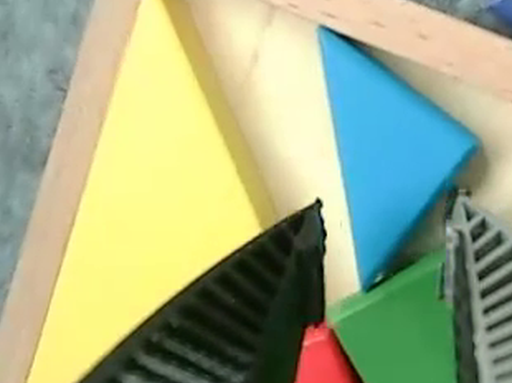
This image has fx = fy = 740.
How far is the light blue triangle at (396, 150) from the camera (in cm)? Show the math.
True size ≈ 2.3 cm
Endpoints: (339, 160), (473, 138)
Size in pixels = √((473 - 339)² + (160 - 138)²) = 136 px
Depth = focal length · true size / size in pixels = 740 · 2.3 / 136 = 12.5 cm
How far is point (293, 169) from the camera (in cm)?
14.2
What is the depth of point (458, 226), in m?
0.12
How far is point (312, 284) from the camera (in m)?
0.12
